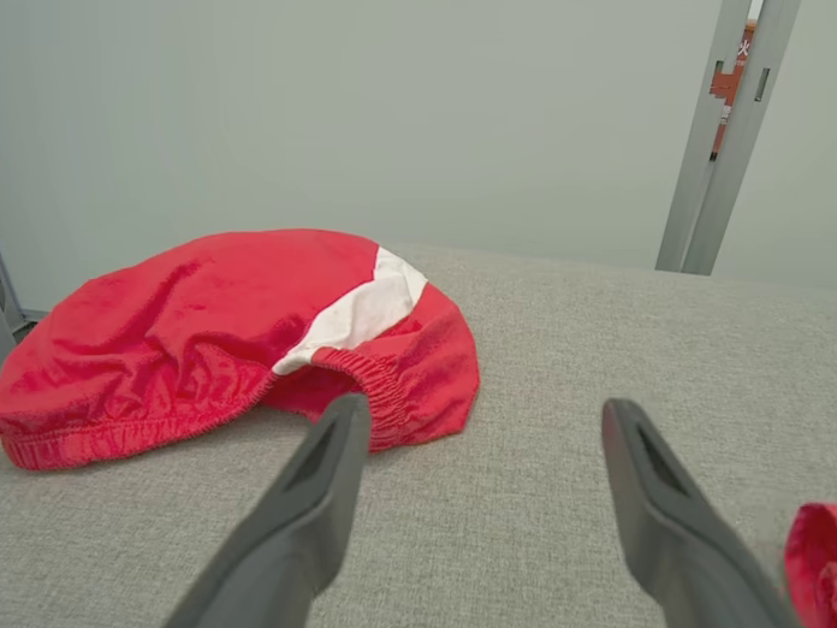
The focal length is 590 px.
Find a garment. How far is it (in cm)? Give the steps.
Location: (282, 318)
Edge pixels: (8, 358), (470, 332)
Apparent size = √((470 - 8)² + (358 - 332)²) = 463 px
Actual size ≈ 21.9 cm
Distance = focal length · actual size / apparent size = 590 · 21.9 / 463 = 27.9 cm
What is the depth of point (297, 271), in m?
0.310
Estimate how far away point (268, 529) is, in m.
0.076
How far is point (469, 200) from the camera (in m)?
0.761
